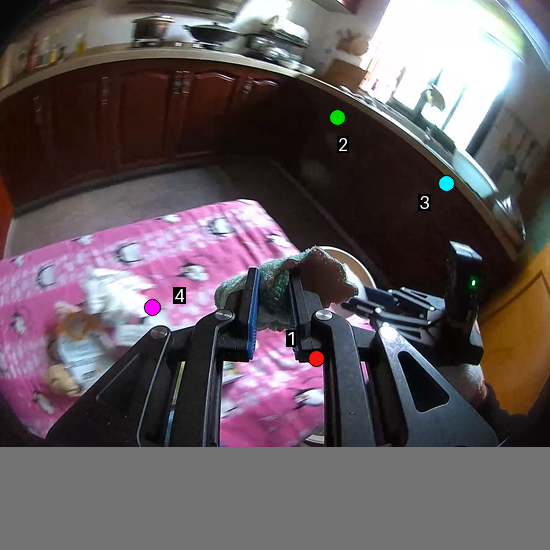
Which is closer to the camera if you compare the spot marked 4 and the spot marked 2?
The spot marked 4.
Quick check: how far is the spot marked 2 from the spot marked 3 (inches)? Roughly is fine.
29 inches.
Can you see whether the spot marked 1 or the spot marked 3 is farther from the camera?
The spot marked 3.
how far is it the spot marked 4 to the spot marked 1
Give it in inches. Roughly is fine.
12 inches.
